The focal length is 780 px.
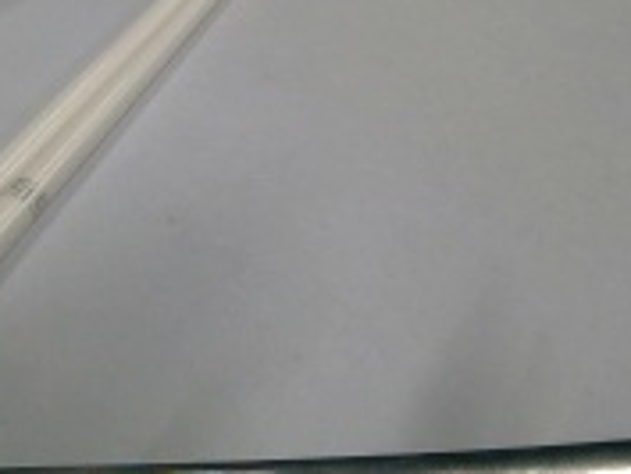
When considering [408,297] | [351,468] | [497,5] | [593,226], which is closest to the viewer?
[351,468]

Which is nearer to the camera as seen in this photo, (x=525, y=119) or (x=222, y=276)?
(x=222, y=276)

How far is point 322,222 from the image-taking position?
171 mm

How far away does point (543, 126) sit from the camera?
0.668 feet

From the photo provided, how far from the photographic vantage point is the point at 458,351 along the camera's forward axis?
158 millimetres

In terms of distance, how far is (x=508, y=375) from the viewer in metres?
0.16

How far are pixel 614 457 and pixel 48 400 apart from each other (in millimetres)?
105

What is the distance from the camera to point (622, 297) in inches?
6.85

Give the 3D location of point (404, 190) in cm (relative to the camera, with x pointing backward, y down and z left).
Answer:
(-18.1, -1.1, -2.0)

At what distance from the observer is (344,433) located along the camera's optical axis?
0.14 meters

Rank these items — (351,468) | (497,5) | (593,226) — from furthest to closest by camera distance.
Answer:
(497,5) > (593,226) > (351,468)

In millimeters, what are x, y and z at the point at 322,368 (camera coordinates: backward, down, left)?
(-150, 25, -1)

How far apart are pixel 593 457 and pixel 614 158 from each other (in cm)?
8.4

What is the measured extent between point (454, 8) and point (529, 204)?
73 millimetres

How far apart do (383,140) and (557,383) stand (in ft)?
0.23

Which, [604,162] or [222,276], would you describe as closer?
[222,276]

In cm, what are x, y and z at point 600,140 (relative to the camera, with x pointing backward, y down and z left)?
(-20.4, -2.5, -7.3)

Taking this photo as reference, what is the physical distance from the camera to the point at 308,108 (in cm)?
19.2

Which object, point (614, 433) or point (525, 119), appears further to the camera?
point (525, 119)

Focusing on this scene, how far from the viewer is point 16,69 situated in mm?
182

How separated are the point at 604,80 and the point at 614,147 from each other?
2.6 cm

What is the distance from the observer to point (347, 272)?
165mm
